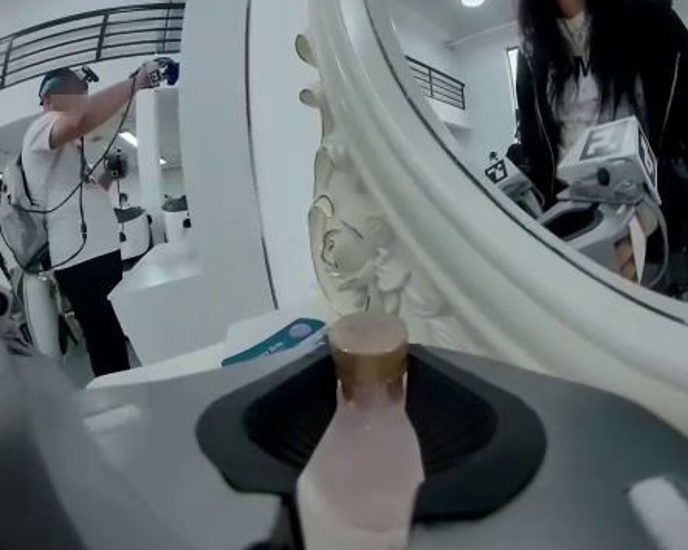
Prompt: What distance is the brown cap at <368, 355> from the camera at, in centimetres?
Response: 9.9 cm.

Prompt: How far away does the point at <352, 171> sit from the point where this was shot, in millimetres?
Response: 170 mm.

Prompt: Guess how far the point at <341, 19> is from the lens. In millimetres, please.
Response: 119 mm.

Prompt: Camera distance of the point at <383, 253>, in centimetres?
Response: 17.4 cm.

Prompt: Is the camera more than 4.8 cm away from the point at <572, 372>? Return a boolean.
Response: True

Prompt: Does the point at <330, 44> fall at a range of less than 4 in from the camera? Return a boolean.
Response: False

